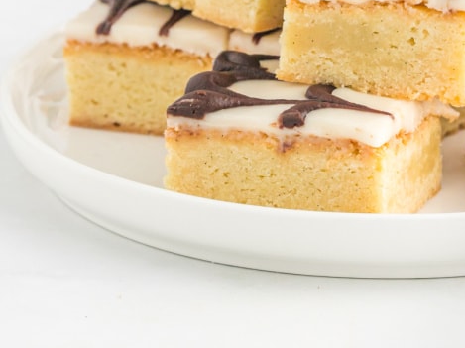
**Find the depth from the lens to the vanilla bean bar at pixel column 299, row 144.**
approximately 55.6 centimeters

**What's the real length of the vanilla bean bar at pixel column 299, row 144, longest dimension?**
approximately 6.0 centimeters

